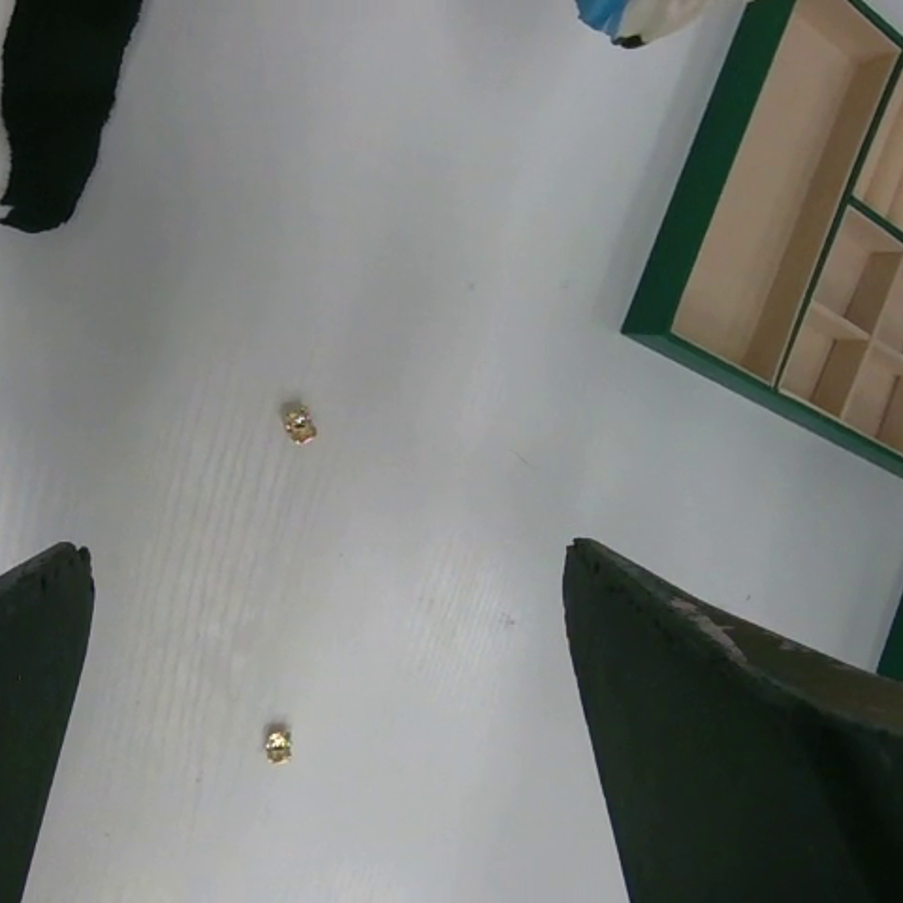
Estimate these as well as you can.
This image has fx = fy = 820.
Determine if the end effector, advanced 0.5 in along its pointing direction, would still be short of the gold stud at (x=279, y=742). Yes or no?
yes
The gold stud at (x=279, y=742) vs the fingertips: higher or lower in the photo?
In the photo, the gold stud at (x=279, y=742) appears lower than the fingertips.
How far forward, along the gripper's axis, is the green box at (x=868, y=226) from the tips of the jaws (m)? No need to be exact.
Close to 0.21 m.
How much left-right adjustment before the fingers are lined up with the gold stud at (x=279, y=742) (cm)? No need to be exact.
Just about 2 cm to the left.
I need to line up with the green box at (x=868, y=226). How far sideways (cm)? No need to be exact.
Around 23 cm to the right.
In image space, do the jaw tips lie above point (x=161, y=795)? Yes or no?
Yes.
